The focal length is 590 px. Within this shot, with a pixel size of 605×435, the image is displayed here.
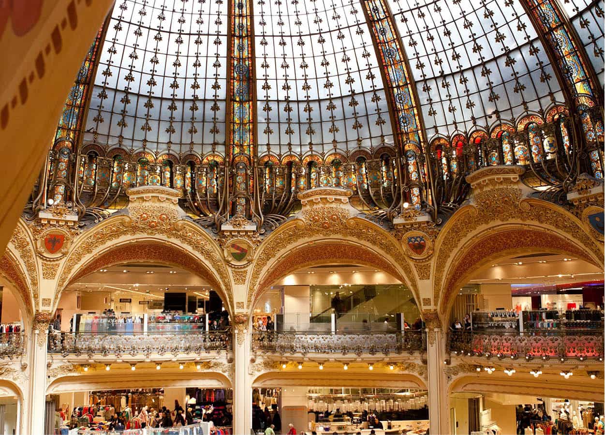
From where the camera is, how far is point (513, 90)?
997 inches

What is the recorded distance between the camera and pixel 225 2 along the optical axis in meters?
27.2

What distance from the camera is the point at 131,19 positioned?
26.6 meters

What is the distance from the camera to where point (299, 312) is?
105 ft

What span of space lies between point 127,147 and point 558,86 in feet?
64.7

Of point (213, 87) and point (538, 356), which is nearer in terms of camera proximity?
point (538, 356)

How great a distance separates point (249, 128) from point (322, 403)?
50.4 feet

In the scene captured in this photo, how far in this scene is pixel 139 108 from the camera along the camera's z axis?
28.7 m

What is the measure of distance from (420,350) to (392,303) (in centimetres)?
814

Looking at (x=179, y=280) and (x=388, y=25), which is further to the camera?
(x=179, y=280)

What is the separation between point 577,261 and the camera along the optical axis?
29828 millimetres

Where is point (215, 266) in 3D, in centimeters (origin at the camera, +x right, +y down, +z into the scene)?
(-426, 243, 2909)

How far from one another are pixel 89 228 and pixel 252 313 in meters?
8.98

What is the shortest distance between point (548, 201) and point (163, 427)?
1868 centimetres

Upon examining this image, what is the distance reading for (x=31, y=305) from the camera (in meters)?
26.6

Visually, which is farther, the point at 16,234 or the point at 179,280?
the point at 179,280

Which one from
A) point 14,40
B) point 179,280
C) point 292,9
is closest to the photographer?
point 14,40

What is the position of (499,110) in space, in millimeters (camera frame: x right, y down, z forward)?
(8693, -4709, 26062)

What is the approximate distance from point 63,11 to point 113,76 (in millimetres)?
27448

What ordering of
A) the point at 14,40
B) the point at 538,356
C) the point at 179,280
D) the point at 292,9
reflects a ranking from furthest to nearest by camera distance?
the point at 179,280, the point at 292,9, the point at 538,356, the point at 14,40

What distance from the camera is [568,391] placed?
2372cm

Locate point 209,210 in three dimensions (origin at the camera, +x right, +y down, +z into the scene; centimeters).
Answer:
(-463, -34, 2947)

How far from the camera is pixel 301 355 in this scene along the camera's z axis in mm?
28250
